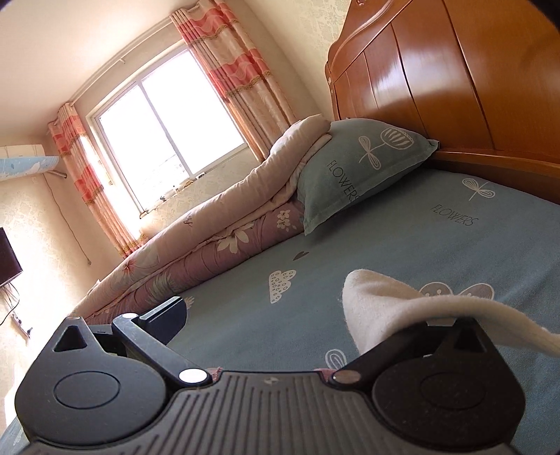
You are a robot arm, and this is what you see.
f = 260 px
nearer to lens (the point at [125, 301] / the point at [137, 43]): point at [125, 301]
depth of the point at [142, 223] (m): 2.5
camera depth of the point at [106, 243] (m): 2.5
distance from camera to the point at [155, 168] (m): 2.4
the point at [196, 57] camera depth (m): 1.9
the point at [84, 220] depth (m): 2.4
